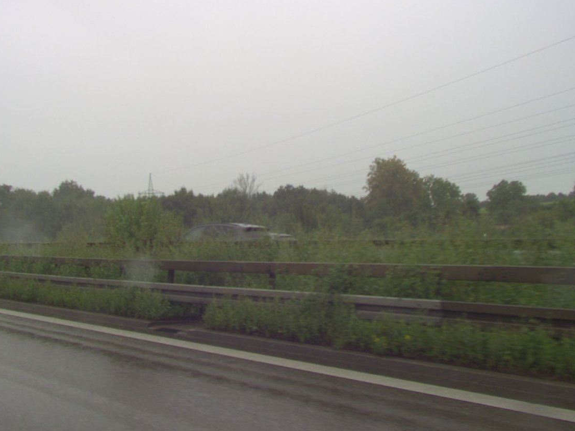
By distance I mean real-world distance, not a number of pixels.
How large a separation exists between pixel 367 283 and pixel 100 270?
20.0ft

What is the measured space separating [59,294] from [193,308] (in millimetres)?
3205

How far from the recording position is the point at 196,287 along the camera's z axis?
8711 mm

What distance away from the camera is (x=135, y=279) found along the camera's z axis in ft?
33.1

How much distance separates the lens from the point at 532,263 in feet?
23.5

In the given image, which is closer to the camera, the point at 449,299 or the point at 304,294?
the point at 449,299

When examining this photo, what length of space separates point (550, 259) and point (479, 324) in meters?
1.41

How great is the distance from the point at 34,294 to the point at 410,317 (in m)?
8.82

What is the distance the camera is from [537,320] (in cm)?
575

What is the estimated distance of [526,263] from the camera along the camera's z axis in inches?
282

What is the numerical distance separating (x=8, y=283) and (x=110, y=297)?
14.4ft

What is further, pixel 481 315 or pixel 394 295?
pixel 394 295

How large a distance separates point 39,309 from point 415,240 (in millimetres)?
7984

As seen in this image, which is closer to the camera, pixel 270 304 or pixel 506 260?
pixel 506 260

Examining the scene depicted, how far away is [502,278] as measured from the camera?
6173 mm

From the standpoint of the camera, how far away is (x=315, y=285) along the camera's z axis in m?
8.02

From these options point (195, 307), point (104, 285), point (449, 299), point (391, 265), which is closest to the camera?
point (449, 299)

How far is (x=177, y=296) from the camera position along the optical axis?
9.15 m

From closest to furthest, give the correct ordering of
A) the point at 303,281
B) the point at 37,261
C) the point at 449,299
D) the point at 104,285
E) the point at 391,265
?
1. the point at 449,299
2. the point at 391,265
3. the point at 303,281
4. the point at 104,285
5. the point at 37,261

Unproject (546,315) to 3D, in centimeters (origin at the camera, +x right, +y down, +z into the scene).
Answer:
(267, 102, 567)

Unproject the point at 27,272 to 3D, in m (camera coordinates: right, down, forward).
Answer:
(-6.49, 1.37, 12.36)

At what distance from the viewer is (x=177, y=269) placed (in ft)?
30.6

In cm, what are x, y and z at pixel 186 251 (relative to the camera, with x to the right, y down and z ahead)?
(-224, 77, 1134)
